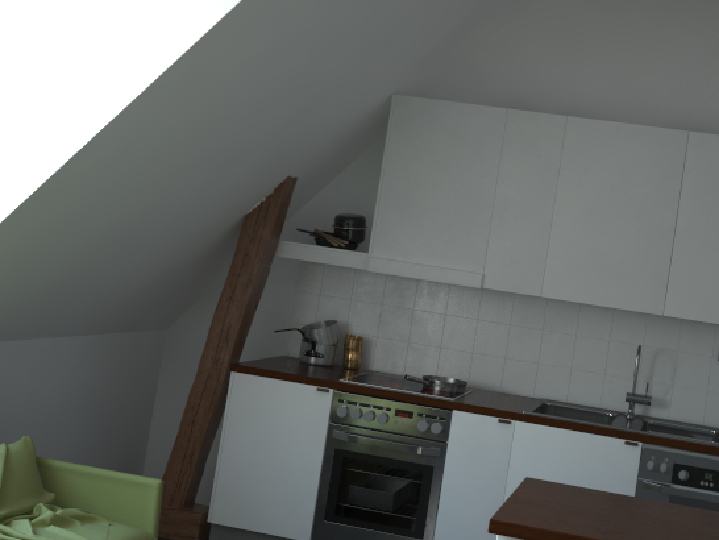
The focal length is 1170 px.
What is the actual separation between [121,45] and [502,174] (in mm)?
2268

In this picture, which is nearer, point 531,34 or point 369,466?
point 369,466

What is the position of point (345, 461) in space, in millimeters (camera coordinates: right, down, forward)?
(-60, 908, 5650)

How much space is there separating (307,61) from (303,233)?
5.99 ft

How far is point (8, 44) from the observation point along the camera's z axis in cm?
422

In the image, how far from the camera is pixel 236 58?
171 inches

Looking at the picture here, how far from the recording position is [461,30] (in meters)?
5.82

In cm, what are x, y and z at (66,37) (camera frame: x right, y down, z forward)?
(-102, -81, 416)

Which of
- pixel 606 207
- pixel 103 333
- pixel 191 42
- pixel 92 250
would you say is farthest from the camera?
pixel 103 333

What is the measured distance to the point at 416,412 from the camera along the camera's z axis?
5.56 metres

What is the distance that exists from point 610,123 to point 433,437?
5.72 ft

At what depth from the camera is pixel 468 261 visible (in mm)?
5795

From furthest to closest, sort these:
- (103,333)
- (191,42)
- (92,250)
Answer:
(103,333) > (92,250) > (191,42)

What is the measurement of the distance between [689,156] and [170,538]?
318 cm

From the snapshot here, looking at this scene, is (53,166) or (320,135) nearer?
(53,166)

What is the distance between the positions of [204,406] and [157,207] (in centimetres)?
131

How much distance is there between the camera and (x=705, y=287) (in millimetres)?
5478

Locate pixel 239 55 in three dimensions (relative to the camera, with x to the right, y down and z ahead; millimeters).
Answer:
(-443, -791, 4344)

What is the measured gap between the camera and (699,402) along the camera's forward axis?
5.92 m

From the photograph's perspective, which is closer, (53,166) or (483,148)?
(53,166)

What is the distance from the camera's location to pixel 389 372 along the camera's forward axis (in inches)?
251

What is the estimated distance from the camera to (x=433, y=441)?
18.2ft

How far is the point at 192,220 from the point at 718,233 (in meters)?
2.48
